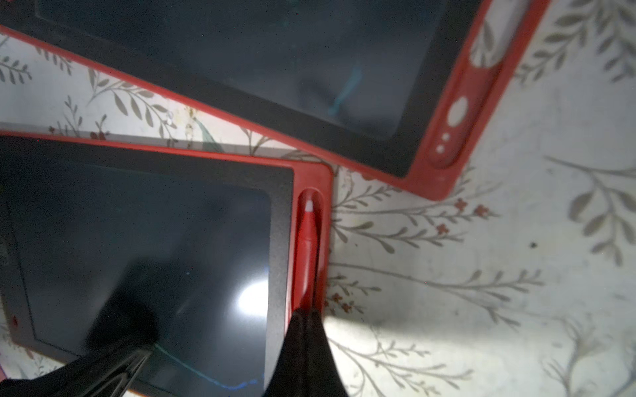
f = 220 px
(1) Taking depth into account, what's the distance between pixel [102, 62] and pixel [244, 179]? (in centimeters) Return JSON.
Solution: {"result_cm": 8.2}
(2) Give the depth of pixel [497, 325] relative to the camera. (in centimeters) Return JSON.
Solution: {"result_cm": 8.2}
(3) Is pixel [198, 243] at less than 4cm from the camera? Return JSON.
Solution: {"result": false}
